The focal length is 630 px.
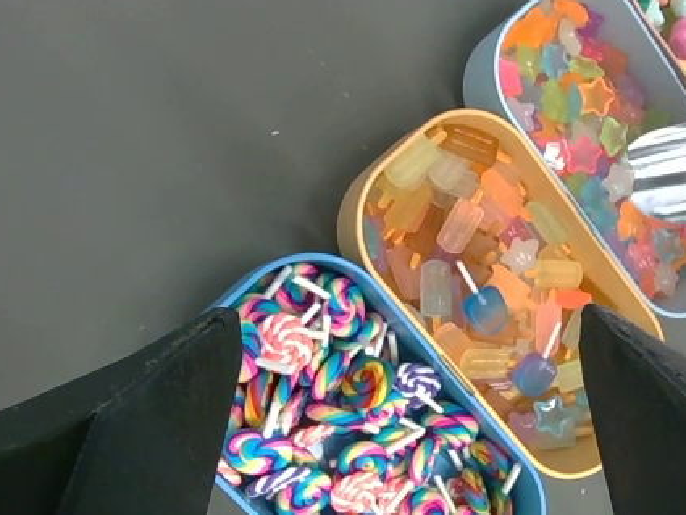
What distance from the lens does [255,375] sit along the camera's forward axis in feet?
0.88

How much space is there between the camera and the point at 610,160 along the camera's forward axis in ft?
1.13

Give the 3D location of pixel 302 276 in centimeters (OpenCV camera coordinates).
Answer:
(-1.8, 0.9, 29.0)

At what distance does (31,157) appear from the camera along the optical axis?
0.28 m

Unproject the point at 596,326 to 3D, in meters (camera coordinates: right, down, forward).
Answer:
(0.054, 0.015, 0.130)

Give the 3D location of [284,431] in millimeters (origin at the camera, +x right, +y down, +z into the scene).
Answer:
(-24, 72, 265)

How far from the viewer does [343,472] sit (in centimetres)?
29.4

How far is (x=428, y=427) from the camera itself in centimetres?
30.9

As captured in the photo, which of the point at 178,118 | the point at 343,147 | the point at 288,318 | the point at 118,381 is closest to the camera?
the point at 118,381

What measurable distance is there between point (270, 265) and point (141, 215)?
69 millimetres

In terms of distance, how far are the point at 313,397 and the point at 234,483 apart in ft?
0.16

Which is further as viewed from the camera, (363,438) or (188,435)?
(363,438)

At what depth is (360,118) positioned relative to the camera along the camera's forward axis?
32.1cm

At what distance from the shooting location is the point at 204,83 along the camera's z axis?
0.30 metres

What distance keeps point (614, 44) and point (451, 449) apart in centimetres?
24.0

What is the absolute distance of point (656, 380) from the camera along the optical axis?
0.10 meters

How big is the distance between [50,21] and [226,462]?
0.20 m

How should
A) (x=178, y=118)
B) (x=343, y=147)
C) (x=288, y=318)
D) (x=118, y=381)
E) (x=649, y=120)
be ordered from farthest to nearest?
1. (x=649, y=120)
2. (x=343, y=147)
3. (x=178, y=118)
4. (x=288, y=318)
5. (x=118, y=381)

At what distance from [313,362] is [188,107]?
0.429ft

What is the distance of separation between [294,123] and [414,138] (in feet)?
0.21

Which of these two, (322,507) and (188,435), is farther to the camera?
(322,507)

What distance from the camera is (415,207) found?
0.31 metres
